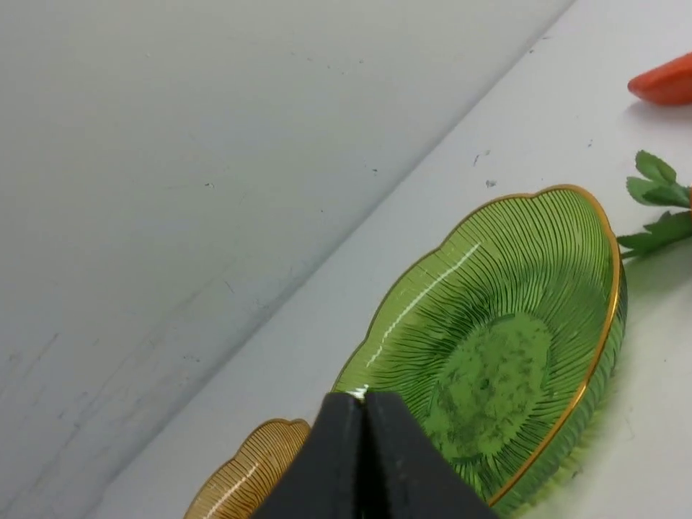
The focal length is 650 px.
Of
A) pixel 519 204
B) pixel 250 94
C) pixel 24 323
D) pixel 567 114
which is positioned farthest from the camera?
pixel 24 323

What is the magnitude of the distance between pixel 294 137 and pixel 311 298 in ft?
0.63

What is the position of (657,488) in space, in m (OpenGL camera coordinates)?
(0.133, -0.098, -0.280)

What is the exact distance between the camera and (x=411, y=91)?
28.22 inches

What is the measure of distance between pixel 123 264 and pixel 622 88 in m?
0.60

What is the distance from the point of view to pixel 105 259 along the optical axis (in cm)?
81.6

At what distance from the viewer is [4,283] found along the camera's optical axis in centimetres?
82.4

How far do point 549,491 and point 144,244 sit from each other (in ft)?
2.01

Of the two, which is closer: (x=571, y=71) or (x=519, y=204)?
(x=519, y=204)

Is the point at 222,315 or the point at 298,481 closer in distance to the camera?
the point at 298,481

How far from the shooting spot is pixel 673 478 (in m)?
0.28

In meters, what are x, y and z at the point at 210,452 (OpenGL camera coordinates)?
(-0.159, -0.226, -0.762)

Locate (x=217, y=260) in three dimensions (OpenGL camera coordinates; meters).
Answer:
(-0.163, -0.001, -0.829)

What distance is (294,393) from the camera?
0.66 meters

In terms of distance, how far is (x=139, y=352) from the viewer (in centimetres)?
89.8

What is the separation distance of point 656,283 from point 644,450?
97 millimetres

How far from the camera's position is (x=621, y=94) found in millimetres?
491

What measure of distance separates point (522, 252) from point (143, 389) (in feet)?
2.21

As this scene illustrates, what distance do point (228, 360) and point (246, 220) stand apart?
0.745 ft

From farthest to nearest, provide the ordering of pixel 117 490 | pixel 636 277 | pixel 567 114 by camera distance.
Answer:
pixel 117 490 > pixel 567 114 > pixel 636 277

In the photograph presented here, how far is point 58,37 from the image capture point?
67.3 centimetres

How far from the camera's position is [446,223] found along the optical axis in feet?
1.99

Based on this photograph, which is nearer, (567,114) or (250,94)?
(567,114)
